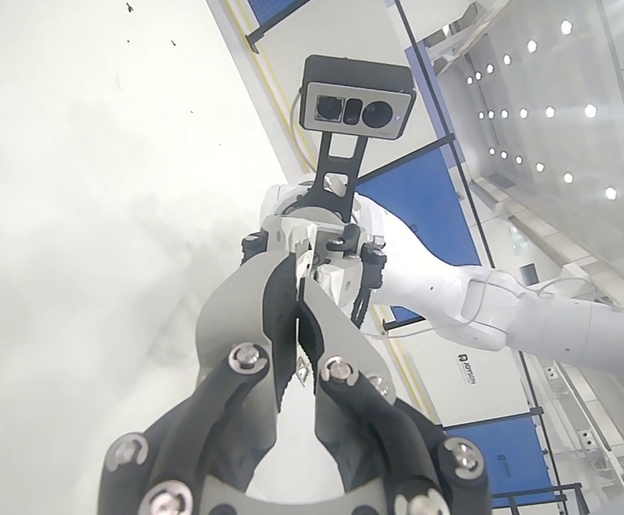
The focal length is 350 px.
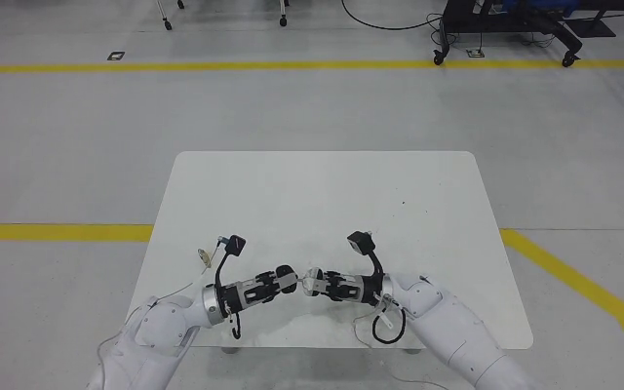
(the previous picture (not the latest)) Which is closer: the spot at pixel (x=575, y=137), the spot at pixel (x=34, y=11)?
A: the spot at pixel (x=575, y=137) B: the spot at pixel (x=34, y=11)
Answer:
B
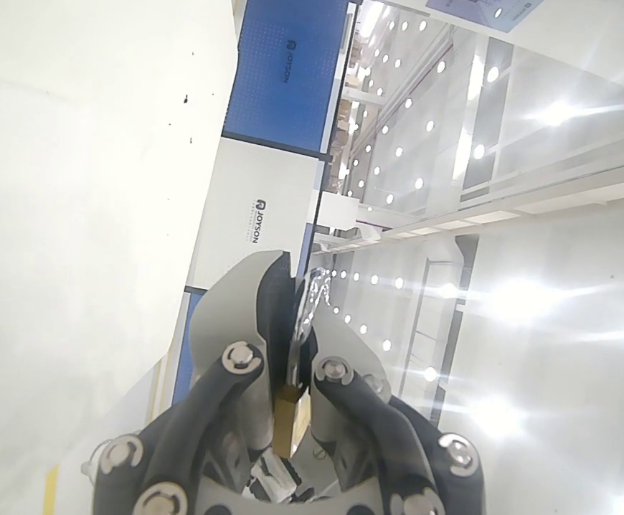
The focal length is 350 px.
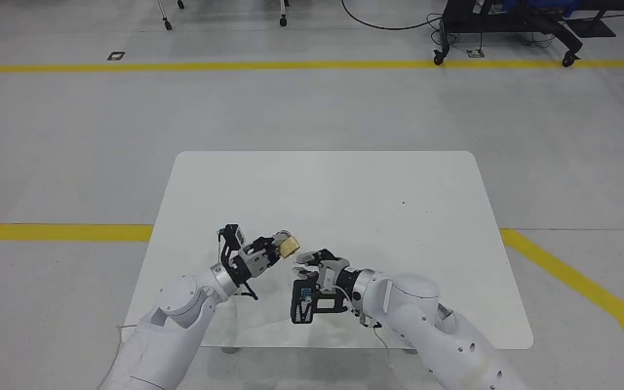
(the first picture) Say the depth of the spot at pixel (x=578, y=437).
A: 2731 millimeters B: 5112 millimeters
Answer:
B
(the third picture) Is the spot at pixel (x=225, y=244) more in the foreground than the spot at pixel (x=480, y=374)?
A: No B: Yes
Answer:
B
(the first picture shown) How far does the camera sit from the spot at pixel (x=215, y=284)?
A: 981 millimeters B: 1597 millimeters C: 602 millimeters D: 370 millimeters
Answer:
D
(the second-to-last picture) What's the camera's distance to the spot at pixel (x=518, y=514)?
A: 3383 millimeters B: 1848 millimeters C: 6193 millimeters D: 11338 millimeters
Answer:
A
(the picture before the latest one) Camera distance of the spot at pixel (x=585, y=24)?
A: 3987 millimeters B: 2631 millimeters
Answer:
B
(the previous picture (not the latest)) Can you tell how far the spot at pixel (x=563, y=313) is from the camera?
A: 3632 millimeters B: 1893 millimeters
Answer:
A
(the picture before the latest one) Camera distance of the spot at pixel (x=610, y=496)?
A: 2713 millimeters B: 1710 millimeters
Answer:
A
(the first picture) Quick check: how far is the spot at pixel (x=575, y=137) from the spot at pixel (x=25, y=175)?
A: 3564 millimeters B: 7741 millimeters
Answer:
B
